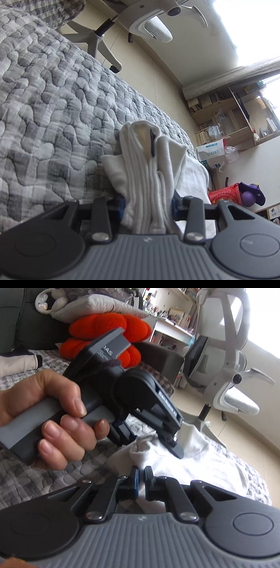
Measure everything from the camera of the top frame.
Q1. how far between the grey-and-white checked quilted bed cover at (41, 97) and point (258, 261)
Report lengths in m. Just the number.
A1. 0.183

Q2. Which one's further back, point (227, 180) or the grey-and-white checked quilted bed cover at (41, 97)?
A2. point (227, 180)

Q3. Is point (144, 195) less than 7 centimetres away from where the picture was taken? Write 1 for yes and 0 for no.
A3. 0

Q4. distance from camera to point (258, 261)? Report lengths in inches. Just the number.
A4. 1.3

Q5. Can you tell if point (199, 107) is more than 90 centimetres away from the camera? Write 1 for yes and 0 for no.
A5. 1

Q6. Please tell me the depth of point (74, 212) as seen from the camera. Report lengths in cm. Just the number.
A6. 7.5

